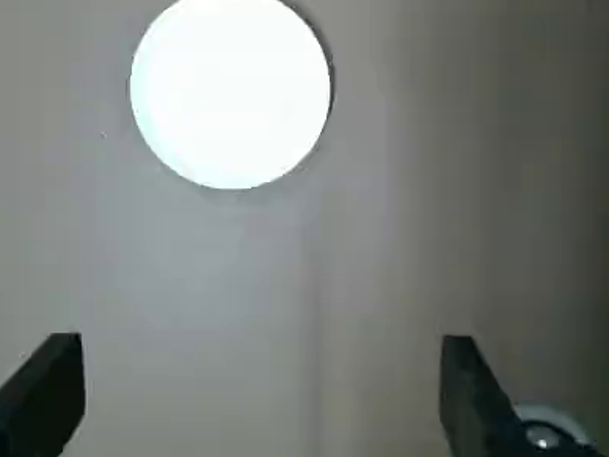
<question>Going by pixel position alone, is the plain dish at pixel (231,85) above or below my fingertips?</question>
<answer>above</answer>
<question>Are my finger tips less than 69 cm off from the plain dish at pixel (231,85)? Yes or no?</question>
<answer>yes</answer>
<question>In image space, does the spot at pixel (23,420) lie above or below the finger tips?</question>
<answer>below</answer>
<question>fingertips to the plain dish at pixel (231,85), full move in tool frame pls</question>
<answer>left by 6.1 cm, up by 5.5 cm, forward by 42.8 cm</answer>
